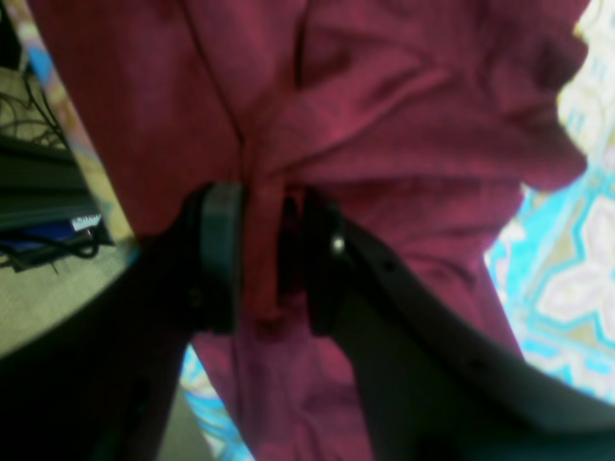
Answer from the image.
What's the depth to the t-shirt at (368, 114)? Report lengths in inches.
5.3 inches
Need depth of the spot at (7, 143) from the camera. Report lengths in inches.
8.6 inches
Work out how far the spot at (532, 145) is from the camera's viewpoint. Report lengths in inches.
5.9 inches
I want to know how far the spot at (239, 102) is from the camera. Report lengths in inches.
5.2 inches
From where this photo was taken, how far away is the spot at (114, 401)? Report lengths in inches.
2.2 inches
Report the depth value at the spot at (9, 301). Report lengths in inches.
29.4 inches
Judging by depth only, is the spot at (403, 159) nearer to the viewer than the spot at (95, 319)?
nope
